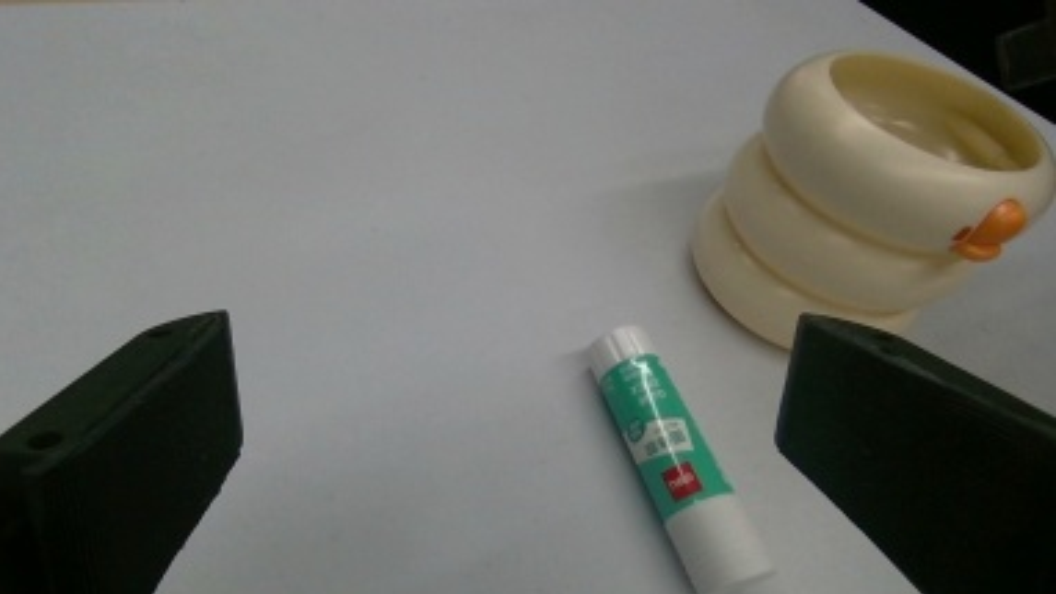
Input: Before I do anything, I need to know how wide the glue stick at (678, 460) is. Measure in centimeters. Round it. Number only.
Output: 2
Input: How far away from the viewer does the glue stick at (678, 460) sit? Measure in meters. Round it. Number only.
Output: 0.20
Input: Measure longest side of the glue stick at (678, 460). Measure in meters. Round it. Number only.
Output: 0.10
